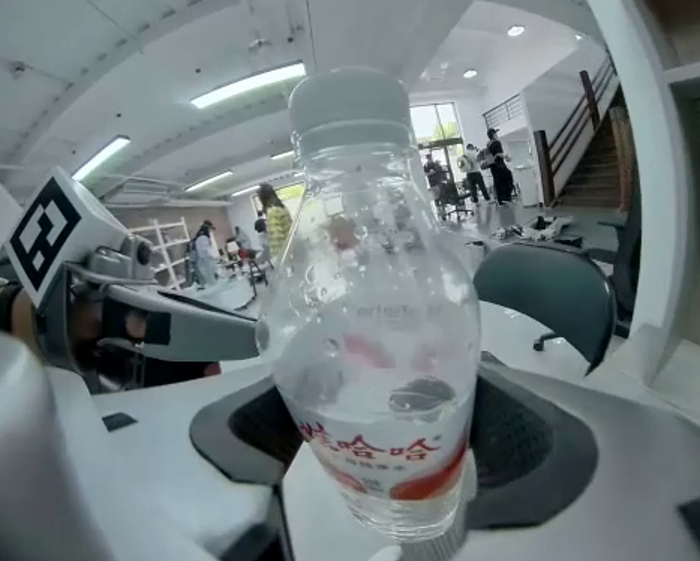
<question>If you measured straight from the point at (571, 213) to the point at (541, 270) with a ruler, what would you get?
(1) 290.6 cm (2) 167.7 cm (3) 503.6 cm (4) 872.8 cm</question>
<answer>1</answer>
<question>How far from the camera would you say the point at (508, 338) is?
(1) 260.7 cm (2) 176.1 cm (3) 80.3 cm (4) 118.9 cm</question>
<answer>4</answer>
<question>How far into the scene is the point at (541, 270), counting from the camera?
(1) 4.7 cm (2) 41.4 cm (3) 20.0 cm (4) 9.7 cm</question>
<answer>2</answer>
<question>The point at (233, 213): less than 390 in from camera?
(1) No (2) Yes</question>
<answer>2</answer>
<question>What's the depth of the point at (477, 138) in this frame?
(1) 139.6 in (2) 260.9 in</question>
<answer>1</answer>
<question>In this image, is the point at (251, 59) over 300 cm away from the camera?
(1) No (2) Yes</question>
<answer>1</answer>
